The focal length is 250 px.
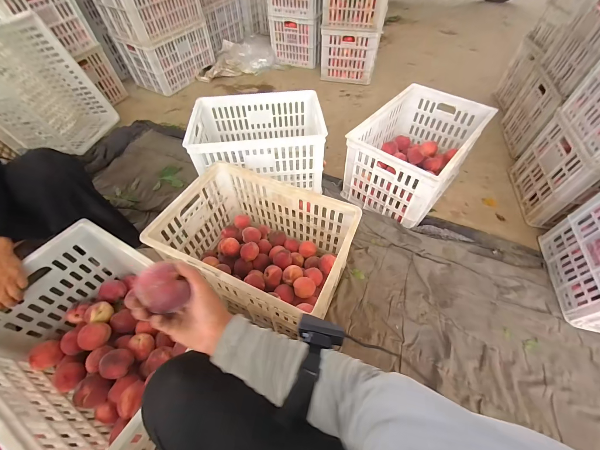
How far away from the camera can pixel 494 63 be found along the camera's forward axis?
1647 millimetres

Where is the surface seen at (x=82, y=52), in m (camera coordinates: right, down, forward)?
(-1.203, -0.952, 1.396)

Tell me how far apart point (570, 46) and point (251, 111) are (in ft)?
4.23

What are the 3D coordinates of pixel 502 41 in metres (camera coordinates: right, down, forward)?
(1.483, -1.345, 1.853)

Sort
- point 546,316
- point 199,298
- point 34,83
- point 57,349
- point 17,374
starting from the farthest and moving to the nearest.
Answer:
point 34,83 > point 546,316 > point 57,349 > point 17,374 > point 199,298

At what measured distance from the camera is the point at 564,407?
0.67 m

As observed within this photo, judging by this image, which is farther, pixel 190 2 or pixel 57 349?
pixel 190 2

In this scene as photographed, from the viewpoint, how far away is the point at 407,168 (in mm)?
816

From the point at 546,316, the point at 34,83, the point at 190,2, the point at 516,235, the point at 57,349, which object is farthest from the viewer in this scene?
the point at 190,2

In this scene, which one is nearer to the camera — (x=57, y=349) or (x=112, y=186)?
(x=57, y=349)

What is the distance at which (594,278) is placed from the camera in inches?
28.63

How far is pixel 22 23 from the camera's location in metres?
1.17

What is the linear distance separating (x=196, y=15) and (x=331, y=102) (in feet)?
3.33

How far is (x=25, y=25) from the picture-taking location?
1171 mm

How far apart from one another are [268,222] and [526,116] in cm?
129.8

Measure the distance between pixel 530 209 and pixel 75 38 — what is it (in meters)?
2.34

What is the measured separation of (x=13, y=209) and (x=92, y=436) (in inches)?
22.50

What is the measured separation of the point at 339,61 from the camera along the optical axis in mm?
1607

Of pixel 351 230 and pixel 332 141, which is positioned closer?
pixel 351 230

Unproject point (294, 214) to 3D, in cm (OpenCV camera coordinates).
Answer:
(-1.8, -3.4, 84.2)

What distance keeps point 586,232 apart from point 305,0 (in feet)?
5.97

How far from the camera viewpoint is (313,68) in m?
1.79

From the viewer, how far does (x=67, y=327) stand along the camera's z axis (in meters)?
0.75
